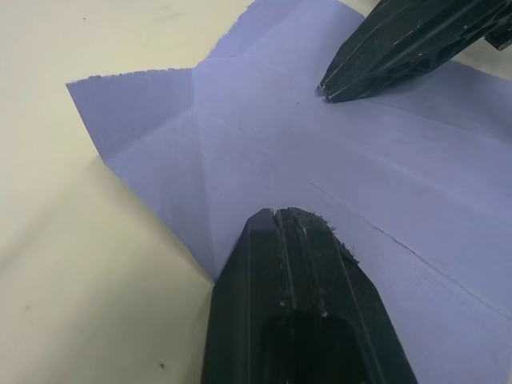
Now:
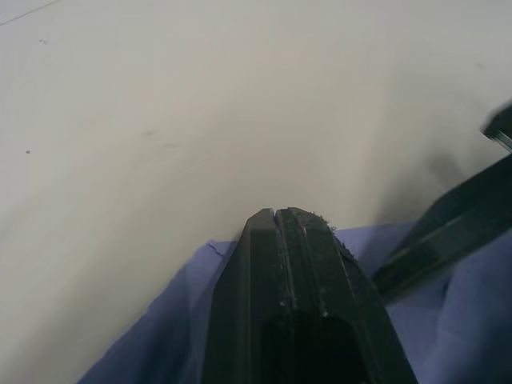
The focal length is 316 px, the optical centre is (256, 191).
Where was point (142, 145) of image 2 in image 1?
[162, 23]
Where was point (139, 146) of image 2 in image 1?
[160, 23]
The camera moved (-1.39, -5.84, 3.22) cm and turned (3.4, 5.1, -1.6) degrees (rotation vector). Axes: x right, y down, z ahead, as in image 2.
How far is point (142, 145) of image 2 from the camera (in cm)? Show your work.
In image 1: (162, 23)
Lens distortion: small
Without the rotation = (162, 23) rotated by (-3.4, -5.1, 1.6) degrees = (138, 39)
Parallax in y = 39 − 145 = -106 px
Pixels from centre = 39 − 191 = -152 px
Depth = (focal length × move down − pixels from centre × move ahead) ÷ parallax = (316 × (-5.84) − (-152) × 3.22) ÷ (-106) = (-1845.44 − (-489.44)) ÷ (-106) = -1356 ÷ (-106) = 12.8 cm
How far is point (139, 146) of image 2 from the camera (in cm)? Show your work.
In image 1: (160, 23)
Lens distortion: small
Without the rotation = (160, 23) rotated by (-3.4, -5.1, 1.6) degrees = (136, 39)
Parallax in y = 39 − 146 = -107 px
Pixels from centre = 39 − 191 = -152 px
Depth = (focal length × move down − pixels from centre × move ahead) ÷ parallax = (316 × (-5.84) − (-152) × 3.22) ÷ (-107) = (-1845.44 − (-489.44)) ÷ (-107) = -1356 ÷ (-107) = 12.7 cm
